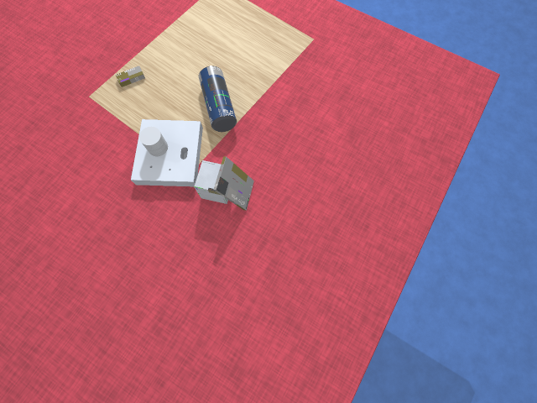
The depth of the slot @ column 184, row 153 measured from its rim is 0.02 m.
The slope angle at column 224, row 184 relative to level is 61 degrees.
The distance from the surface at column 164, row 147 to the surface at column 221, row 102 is 0.14 m.
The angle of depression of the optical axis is 72 degrees.
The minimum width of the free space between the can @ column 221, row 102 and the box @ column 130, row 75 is 0.13 m.
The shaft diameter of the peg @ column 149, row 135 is 0.04 m.
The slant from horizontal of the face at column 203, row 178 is 0 degrees.
